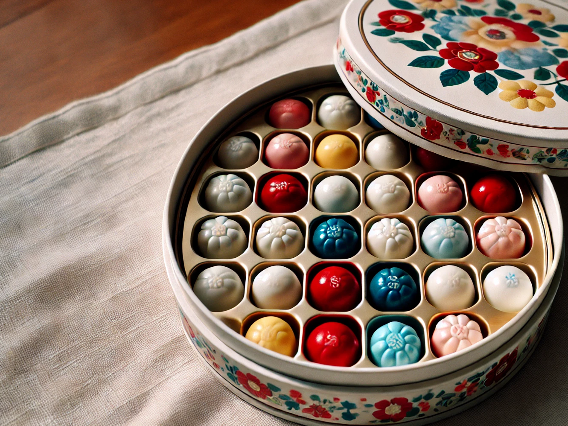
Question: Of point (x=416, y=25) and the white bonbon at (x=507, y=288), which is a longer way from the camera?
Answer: Point (x=416, y=25)

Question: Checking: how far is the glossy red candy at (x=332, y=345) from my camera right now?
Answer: About 38.5 centimetres

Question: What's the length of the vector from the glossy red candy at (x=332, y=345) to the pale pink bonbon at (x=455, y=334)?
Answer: About 6.2 centimetres

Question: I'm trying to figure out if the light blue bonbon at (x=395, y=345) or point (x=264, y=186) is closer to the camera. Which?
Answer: The light blue bonbon at (x=395, y=345)

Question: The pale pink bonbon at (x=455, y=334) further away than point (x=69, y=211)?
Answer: No

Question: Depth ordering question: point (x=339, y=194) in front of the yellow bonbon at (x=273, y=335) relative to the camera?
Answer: No

